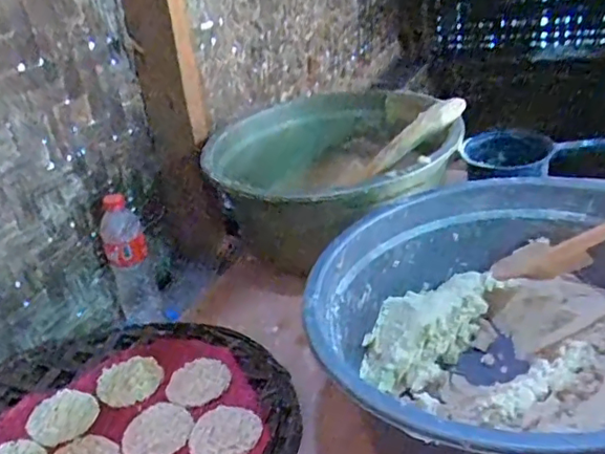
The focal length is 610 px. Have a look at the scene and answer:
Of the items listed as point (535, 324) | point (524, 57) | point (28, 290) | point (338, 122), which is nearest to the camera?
point (535, 324)

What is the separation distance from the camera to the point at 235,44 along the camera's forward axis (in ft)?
4.230

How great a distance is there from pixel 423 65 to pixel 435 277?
157.0 centimetres

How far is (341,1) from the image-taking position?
1.727 metres

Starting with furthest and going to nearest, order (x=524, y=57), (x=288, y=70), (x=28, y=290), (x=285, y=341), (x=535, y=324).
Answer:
(x=524, y=57)
(x=288, y=70)
(x=28, y=290)
(x=285, y=341)
(x=535, y=324)

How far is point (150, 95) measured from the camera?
43.42 inches

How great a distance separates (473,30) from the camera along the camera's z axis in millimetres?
2047

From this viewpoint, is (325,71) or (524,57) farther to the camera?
(524,57)

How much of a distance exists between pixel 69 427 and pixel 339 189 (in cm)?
45.2

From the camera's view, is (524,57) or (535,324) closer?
(535,324)

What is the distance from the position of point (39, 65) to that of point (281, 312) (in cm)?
50.7

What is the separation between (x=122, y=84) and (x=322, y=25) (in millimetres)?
755

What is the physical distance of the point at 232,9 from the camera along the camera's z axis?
49.93 inches

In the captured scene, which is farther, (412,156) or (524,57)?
(524,57)

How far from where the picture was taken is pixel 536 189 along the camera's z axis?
75.2cm

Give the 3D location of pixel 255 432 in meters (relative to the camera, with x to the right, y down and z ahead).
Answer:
(-0.052, 0.226, 0.668)

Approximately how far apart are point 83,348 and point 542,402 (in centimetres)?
62.4

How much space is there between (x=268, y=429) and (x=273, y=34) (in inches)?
39.43

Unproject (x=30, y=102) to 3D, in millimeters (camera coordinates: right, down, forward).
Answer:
(-398, -183, 903)

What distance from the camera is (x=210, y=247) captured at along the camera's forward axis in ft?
4.079

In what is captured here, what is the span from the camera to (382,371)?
0.716m

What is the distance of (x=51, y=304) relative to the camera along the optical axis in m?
0.973

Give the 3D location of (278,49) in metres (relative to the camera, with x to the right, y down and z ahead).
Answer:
(-0.057, -0.421, 1.460)
